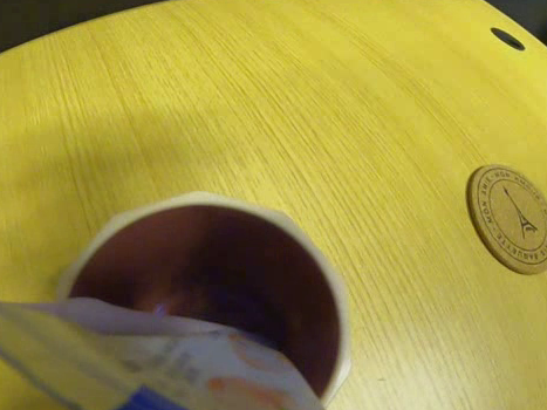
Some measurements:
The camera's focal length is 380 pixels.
distance from the spot at [318, 190] to the spot at [45, 40] (mm)? -> 261
Is the spot at [152, 31] more distant from the camera than 510 millimetres? -> No
What is the distance between the spot at [152, 31] and the spot at [462, 39], measured point to point (mm)? -> 304
I need to know if the spot at [490, 141] is closer than 600 millimetres to the camera. -> Yes
delta depth the spot at [462, 39] vs the spot at [487, 255] (mm)? -> 126
The spot at [318, 190] and the spot at [57, 46]: which of them is farther from the lens? -> spot at [57, 46]
